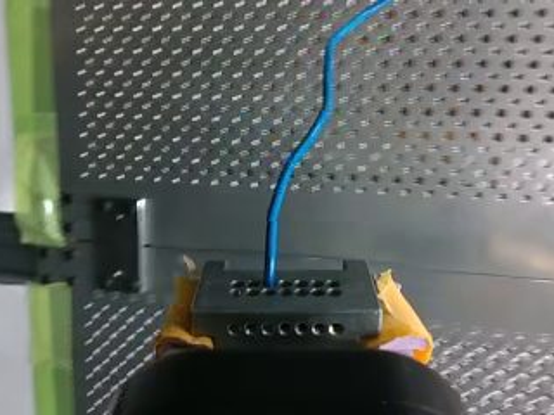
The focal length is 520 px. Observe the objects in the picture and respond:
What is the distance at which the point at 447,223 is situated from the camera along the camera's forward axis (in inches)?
18.39

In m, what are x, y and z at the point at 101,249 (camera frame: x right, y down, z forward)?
(-0.183, 0.044, 0.542)

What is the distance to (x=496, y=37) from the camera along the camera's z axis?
1.428 ft

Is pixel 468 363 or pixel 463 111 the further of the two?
pixel 468 363

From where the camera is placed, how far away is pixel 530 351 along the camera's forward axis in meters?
0.47

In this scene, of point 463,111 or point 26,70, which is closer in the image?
point 463,111

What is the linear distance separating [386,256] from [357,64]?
176 millimetres

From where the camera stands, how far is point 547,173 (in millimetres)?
444

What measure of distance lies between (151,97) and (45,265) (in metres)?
0.22

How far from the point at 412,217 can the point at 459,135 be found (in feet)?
0.27

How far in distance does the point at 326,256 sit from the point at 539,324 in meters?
0.20

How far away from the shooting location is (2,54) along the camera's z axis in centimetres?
53.2

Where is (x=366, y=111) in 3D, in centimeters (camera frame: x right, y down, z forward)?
(7.9, -8.5, 46.7)

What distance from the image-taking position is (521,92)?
0.44 meters

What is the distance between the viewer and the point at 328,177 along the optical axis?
48.6 cm

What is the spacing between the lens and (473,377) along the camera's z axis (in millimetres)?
484

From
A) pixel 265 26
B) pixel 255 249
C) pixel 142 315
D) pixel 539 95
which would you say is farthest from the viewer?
pixel 142 315
